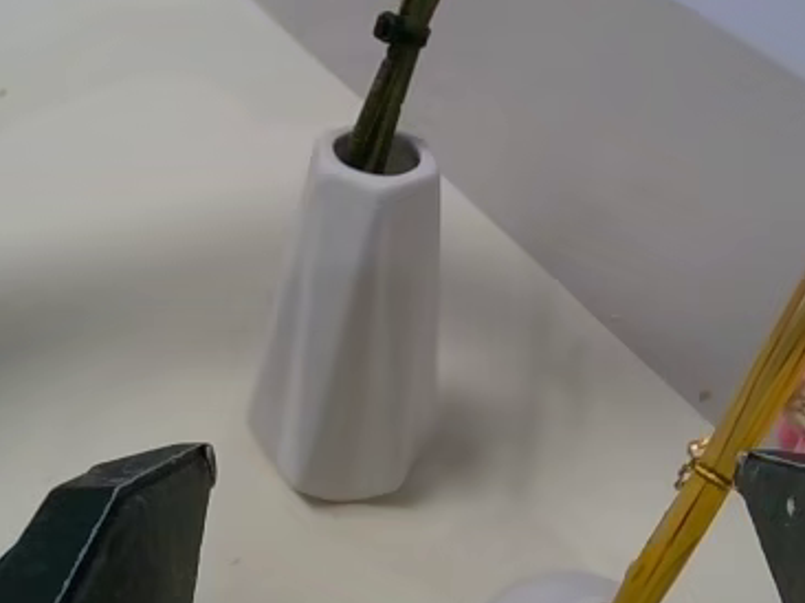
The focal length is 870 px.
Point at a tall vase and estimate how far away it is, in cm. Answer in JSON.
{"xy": [346, 386], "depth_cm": 31.5}
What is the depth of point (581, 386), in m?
0.438
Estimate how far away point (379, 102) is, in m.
0.273
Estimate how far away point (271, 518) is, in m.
0.350
